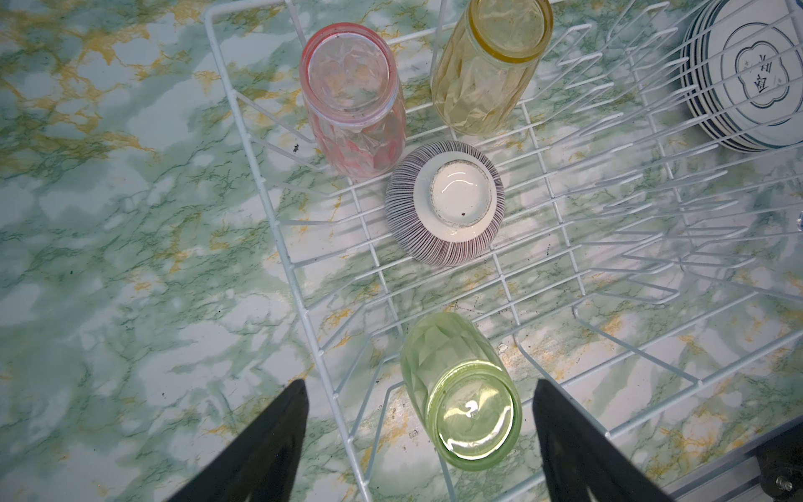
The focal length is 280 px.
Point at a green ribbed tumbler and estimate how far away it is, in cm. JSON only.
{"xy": [464, 396], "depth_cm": 18.0}
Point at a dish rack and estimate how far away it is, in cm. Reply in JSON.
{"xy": [642, 252], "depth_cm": 33.2}
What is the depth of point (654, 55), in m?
0.348
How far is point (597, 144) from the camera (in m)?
0.330
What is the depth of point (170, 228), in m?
0.262
